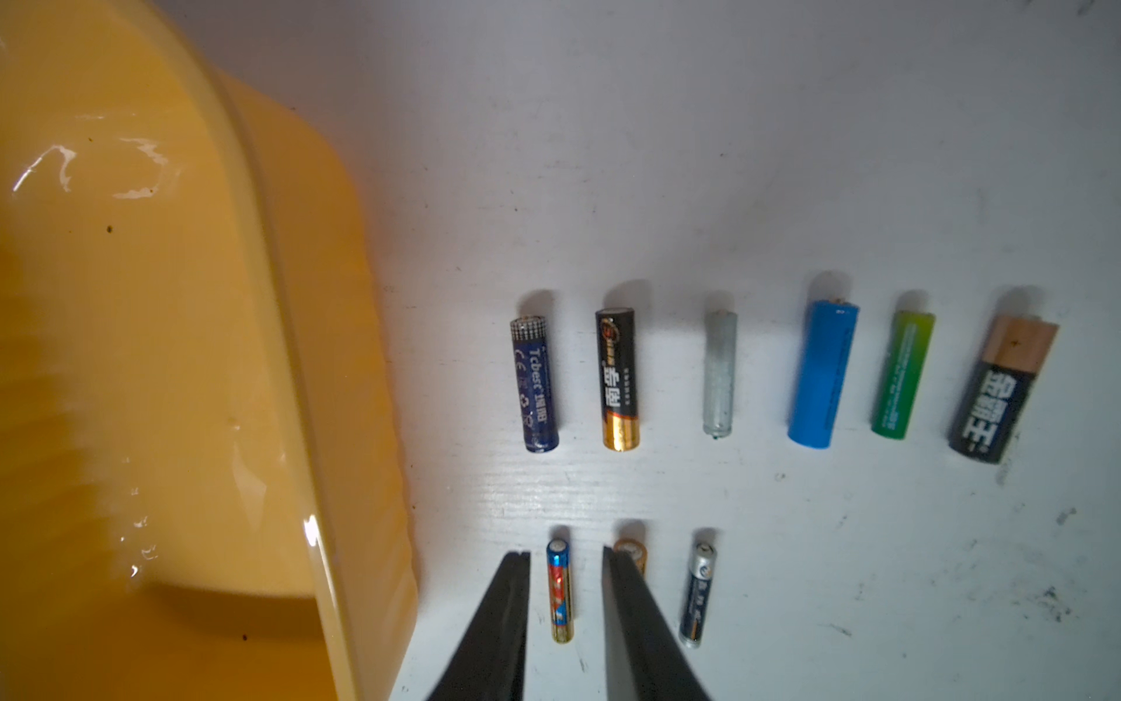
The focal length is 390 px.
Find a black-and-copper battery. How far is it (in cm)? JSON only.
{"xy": [613, 319], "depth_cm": 13.5}
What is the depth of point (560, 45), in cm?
12.9
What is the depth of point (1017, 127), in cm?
12.6
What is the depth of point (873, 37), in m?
0.123
